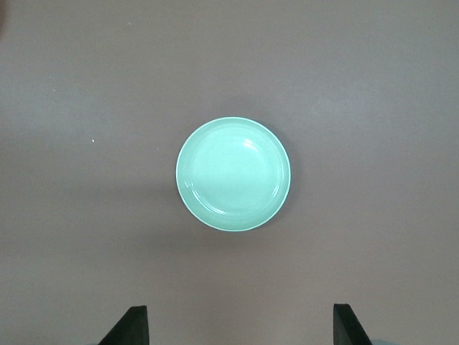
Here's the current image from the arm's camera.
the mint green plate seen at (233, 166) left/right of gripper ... Left.
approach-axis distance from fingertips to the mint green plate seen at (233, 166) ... 15.8 in.
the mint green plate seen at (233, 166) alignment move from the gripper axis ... Left by 1.4 in / up by 2.6 in.
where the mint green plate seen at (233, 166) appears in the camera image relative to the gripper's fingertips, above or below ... Above.
